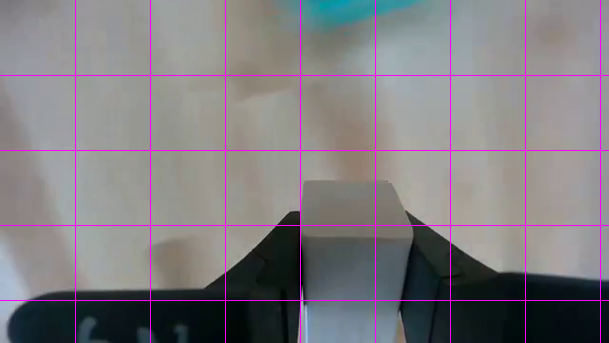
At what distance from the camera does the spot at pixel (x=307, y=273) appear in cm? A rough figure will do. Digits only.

8

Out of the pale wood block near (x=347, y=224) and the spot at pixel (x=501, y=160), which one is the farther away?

spot at pixel (x=501, y=160)

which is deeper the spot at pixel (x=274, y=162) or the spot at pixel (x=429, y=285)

spot at pixel (x=274, y=162)

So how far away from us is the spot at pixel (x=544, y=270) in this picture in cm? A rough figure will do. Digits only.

22

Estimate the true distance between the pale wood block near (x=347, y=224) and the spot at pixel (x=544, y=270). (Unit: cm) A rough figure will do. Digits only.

23

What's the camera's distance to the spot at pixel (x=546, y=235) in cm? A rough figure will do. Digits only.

22

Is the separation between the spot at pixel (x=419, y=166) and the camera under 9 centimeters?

Nope

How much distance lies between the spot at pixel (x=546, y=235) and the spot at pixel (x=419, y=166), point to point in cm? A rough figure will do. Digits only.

11

